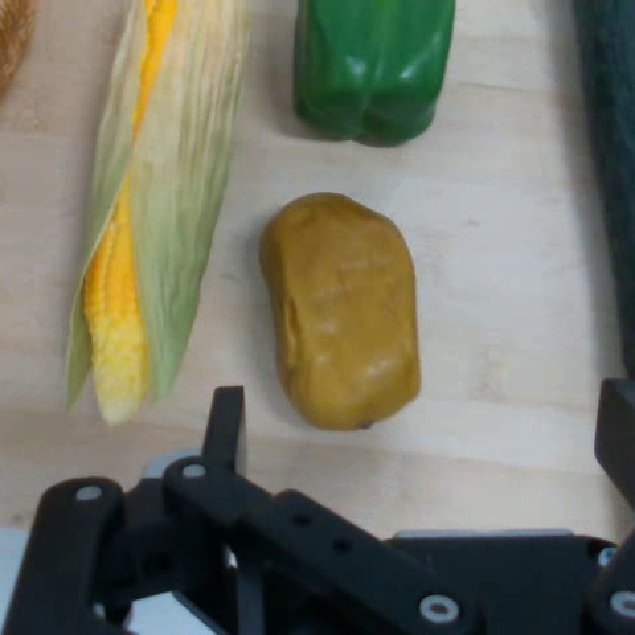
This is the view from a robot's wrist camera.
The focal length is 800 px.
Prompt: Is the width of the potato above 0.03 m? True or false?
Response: True.

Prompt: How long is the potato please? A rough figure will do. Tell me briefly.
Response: Lengthwise, the potato comes in at around 0.09 m.

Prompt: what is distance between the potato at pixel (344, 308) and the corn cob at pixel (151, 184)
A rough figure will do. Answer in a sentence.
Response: The straight-line distance between the potato and the corn cob is 0.09 m.

